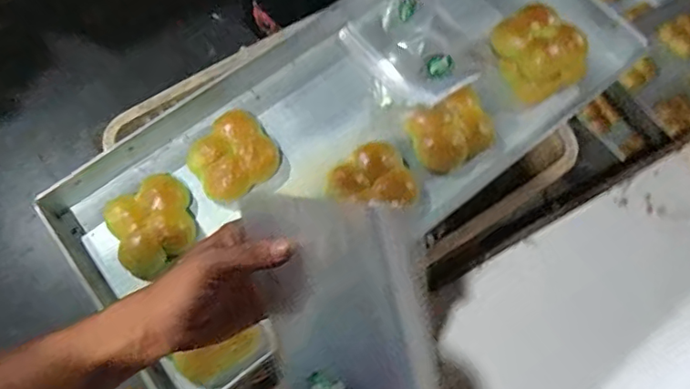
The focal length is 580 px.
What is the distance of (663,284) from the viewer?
1.246 metres

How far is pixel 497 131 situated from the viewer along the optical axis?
2.835 feet

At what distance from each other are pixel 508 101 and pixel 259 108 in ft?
1.229

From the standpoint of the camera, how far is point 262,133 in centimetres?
80.8

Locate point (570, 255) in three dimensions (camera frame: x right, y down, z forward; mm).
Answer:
(489, 132, 1302)

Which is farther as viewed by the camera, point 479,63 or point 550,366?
point 550,366

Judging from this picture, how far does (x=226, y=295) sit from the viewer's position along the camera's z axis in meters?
0.412

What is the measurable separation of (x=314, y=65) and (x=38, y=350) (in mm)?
604

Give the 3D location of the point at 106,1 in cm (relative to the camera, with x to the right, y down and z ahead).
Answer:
(-72.1, -58.3, 167.1)

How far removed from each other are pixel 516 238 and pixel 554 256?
181 mm

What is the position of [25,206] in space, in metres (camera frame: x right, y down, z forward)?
(-0.840, 0.030, 1.465)

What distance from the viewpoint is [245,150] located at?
0.791 m

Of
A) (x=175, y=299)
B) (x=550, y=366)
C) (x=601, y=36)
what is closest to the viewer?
(x=175, y=299)

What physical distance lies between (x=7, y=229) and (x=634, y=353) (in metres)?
1.499

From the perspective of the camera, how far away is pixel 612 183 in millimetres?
1262

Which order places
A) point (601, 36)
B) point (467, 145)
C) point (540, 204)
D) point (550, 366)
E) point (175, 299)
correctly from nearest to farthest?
point (175, 299)
point (467, 145)
point (601, 36)
point (550, 366)
point (540, 204)

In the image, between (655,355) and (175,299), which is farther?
(655,355)

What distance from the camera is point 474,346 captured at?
1.314 m

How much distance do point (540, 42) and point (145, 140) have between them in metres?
0.594

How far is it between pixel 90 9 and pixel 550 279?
1.484m

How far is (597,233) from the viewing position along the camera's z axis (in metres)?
1.290

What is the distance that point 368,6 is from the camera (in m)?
0.909

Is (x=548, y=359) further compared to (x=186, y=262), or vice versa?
(x=548, y=359)
